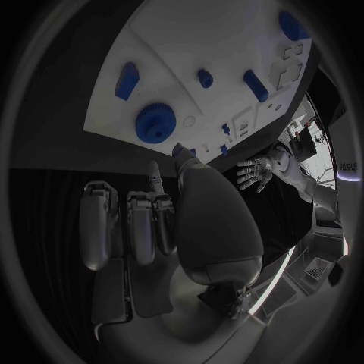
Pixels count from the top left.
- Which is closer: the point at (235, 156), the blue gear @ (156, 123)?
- The blue gear @ (156, 123).
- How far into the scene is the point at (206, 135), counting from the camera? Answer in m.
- 0.223 m.
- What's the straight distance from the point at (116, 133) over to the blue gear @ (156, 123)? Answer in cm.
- 6.4 cm.
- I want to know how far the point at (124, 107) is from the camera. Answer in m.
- 0.101 m.
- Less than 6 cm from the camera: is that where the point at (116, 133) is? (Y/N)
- N.
